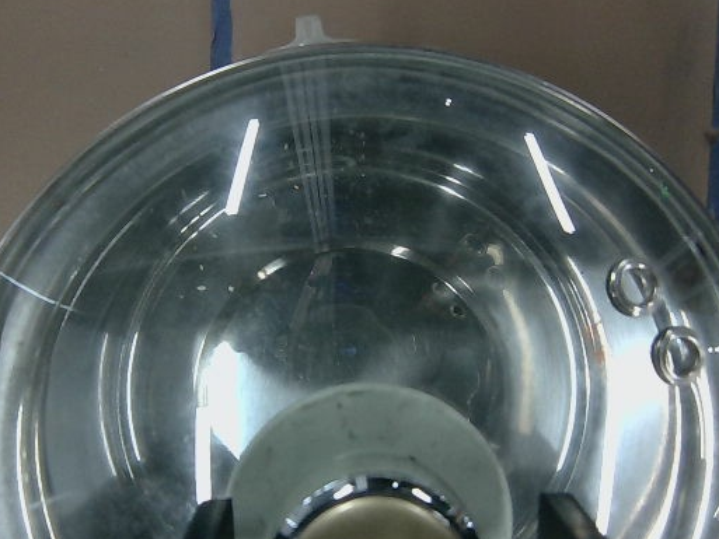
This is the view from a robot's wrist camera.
nearer the camera, the spot at pixel (638, 216) or the spot at pixel (473, 224) = spot at pixel (638, 216)
the spot at pixel (306, 359)/the spot at pixel (58, 493) farther from lens = spot at pixel (306, 359)
the spot at pixel (356, 513)/the spot at pixel (268, 140) closer to camera = spot at pixel (356, 513)
the spot at pixel (566, 38) distance from lens (cm) = 31.5
